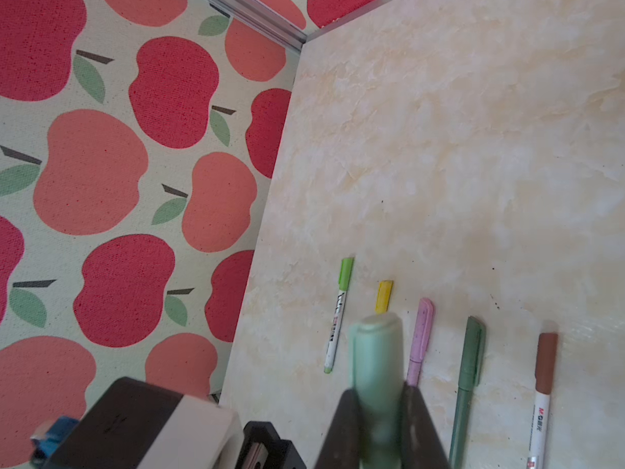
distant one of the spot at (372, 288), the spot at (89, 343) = The spot at (89, 343)
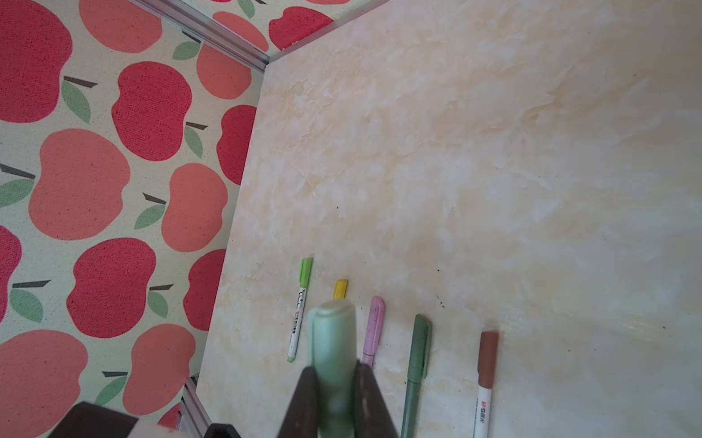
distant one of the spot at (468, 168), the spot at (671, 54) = The spot at (468, 168)
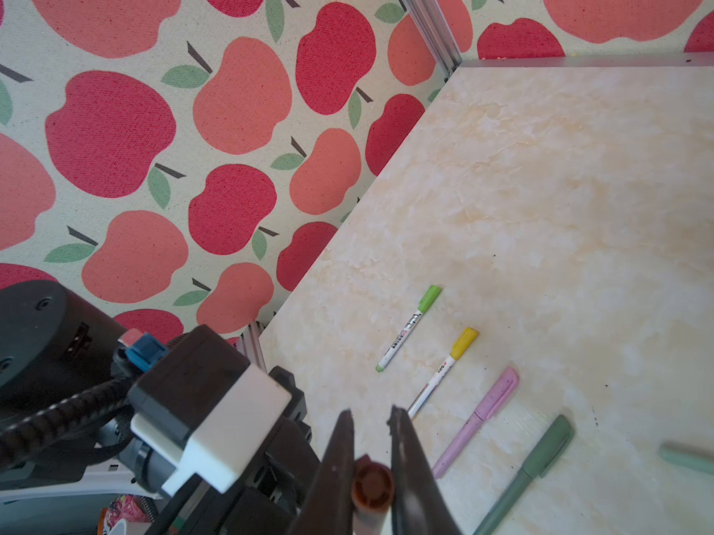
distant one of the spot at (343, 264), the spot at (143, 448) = The spot at (343, 264)
